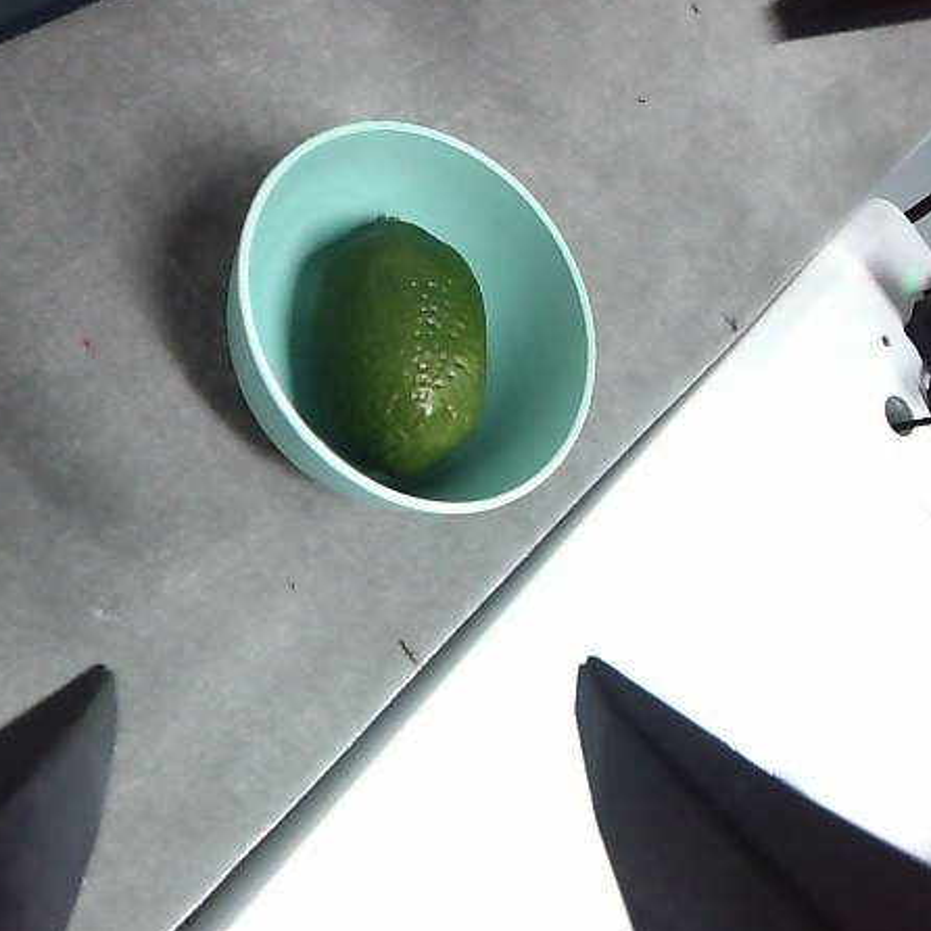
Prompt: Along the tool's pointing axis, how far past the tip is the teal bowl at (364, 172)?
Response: 21.3 centimetres

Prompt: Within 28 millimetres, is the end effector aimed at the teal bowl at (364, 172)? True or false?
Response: False

